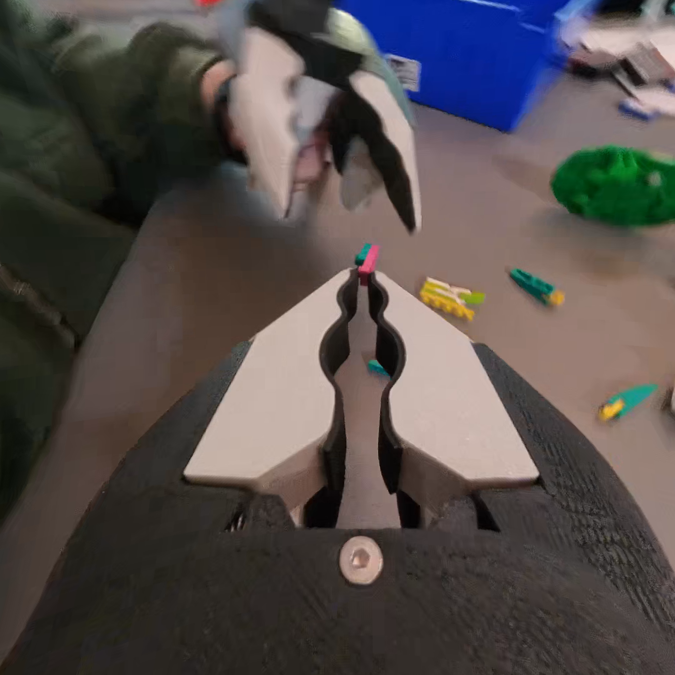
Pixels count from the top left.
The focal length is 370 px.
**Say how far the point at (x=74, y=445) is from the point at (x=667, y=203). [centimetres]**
40.3 centimetres

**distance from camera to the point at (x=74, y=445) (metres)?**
0.219 metres

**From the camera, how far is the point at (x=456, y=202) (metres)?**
0.297 metres

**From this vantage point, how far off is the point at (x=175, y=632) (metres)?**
0.049 metres

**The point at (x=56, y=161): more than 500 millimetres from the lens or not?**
no

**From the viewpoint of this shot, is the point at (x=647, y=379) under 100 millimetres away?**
no

